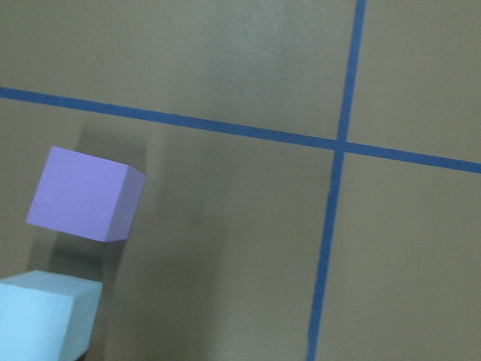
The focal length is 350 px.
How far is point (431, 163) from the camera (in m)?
0.34
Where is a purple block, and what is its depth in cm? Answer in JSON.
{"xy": [84, 193], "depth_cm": 26.0}
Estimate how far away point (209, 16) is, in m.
0.35
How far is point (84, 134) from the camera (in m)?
0.33
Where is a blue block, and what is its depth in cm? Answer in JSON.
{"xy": [46, 318], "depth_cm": 23.5}
